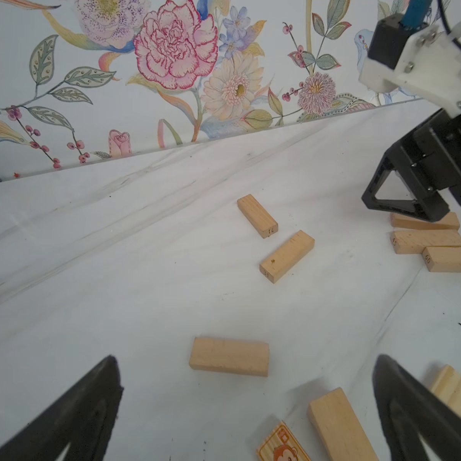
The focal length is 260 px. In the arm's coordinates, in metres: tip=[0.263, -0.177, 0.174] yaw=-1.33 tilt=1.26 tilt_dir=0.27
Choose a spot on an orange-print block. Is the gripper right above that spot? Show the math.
Orange-print block: at (285, 440)
Where the gripper would land: (260, 443)
Offset right in the image ≈ 0.019 m
Offset up in the image ≈ 0.001 m
Image right, in the arm's axes = (cos(yaw), sin(yaw)) = (cos(-1.33), sin(-1.33)) = (0.238, -0.971)
Image up, in the arm's axes = (-sin(yaw), cos(yaw)) = (0.971, 0.238)
Move = offset right * image right + offset up * image up = 0.019 * (0.238, -0.971) + 0.001 * (0.971, 0.238) = (0.005, -0.018) m
Goal = tip + move = (0.263, -0.177) + (0.005, -0.018) = (0.268, -0.195) m
Distance to move = sqrt(0.005^2 + (-0.018)^2) = 0.019 m
Lined up (within 0.02 m)? 0.019 < 0.02, so yes
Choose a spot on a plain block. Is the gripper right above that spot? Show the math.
Plain block: at (224, 356)
Where the gripper would land: (260, 443)
Offset right in the image ≈ -0.032 m
Offset up in the image ≈ 0.061 m
Image right, in the arm's axes = (cos(yaw), sin(yaw)) = (cos(-1.33), sin(-1.33)) = (0.238, -0.971)
Image up, in the arm's axes = (-sin(yaw), cos(yaw)) = (0.971, 0.238)
Move = offset right * image right + offset up * image up = -0.032 * (0.238, -0.971) + 0.061 * (0.971, 0.238) = (0.052, 0.046) m
Goal = tip + move = (0.263, -0.177) + (0.052, 0.046) = (0.315, -0.131) m
Distance to move = sqrt(0.052^2 + 0.046^2) = 0.069 m
Lined up (within 0.02 m)? 0.069 >= 0.02, so no
